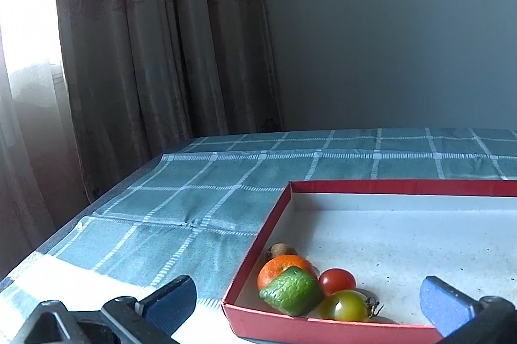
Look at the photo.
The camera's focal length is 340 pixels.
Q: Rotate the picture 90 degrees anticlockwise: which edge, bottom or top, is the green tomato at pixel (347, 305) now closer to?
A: top
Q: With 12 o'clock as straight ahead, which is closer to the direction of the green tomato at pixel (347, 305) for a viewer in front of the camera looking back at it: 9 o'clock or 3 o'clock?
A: 9 o'clock
